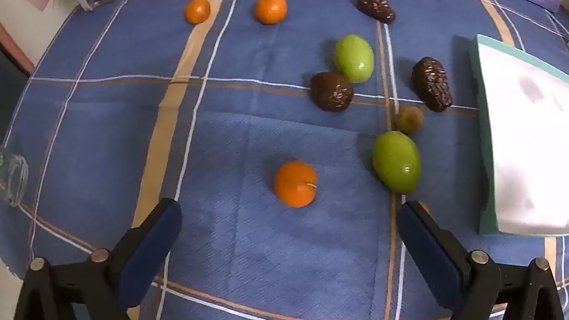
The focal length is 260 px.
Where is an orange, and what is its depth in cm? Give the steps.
Position in the image: (295, 178)
Edges: (295, 161), (295, 207)
Span in pixels = 207 - 161 = 46 px
Physical span ≈ 3.5 cm
Depth = focal length * physical span / span in pixels = 260 * 3.5 / 46 = 19.8 cm
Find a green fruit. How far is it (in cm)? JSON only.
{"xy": [394, 151], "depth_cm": 18.9}
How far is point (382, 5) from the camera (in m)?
0.277
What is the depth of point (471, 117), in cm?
22.7
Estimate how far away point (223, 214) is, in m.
0.206
